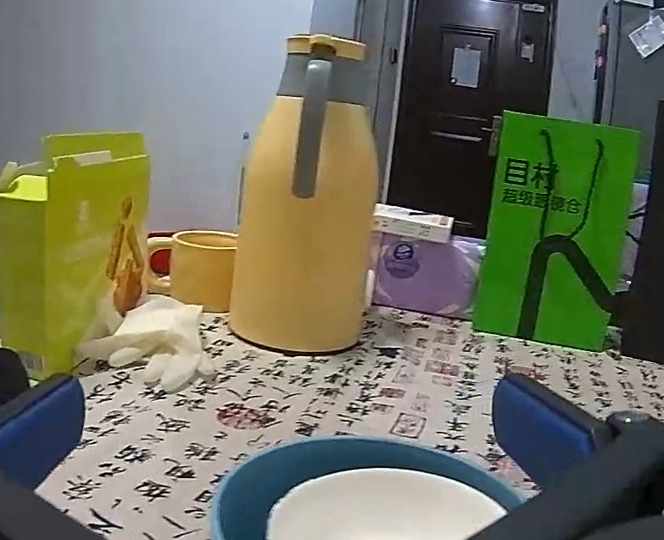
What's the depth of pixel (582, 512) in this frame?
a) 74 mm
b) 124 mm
a
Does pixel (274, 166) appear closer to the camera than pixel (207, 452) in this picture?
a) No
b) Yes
a
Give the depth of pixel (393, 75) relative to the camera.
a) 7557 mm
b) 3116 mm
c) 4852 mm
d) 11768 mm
c
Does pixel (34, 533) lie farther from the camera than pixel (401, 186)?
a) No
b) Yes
a
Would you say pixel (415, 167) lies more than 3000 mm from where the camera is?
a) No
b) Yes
b
